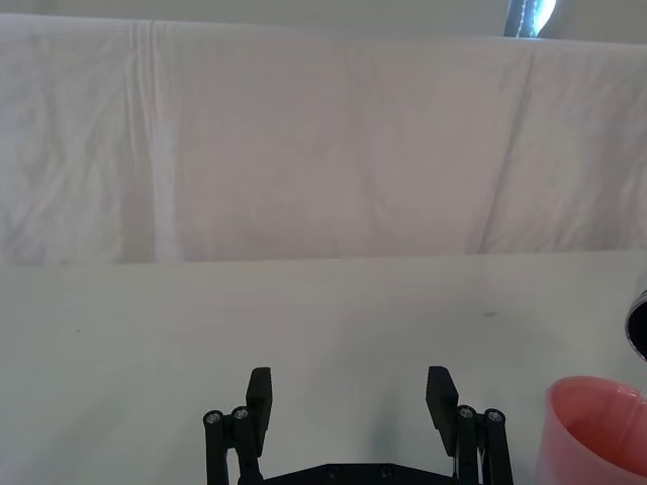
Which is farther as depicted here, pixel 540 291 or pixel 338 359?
pixel 540 291

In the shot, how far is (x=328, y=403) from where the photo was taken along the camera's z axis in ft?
1.117

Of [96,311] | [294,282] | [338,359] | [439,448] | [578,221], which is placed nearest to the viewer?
[439,448]

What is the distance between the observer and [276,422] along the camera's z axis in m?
0.322

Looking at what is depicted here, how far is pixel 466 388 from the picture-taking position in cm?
36.2

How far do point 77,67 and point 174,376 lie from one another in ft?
1.276

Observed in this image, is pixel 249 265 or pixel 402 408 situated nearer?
pixel 402 408

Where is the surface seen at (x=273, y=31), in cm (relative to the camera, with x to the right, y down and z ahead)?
(-6.5, -25.7, 48.5)

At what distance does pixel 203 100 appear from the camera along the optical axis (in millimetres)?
512

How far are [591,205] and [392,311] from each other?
1.455ft

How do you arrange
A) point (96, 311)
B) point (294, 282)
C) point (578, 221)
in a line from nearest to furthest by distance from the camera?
point (96, 311) < point (294, 282) < point (578, 221)

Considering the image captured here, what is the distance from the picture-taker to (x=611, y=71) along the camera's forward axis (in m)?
0.567

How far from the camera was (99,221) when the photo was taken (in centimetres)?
56.9

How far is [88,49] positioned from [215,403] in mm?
434

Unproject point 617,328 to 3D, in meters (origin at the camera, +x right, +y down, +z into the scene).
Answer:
(0.332, 0.099, 0.454)

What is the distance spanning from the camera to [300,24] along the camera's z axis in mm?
567

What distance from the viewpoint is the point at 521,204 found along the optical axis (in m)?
0.648

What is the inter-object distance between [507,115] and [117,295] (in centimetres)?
57.7

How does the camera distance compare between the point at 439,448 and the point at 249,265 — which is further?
the point at 249,265

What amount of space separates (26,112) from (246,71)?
277 millimetres

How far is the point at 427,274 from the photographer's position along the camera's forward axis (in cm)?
55.2

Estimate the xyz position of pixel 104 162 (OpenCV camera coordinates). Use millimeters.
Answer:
(-298, -108, 533)

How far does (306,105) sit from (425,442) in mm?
415
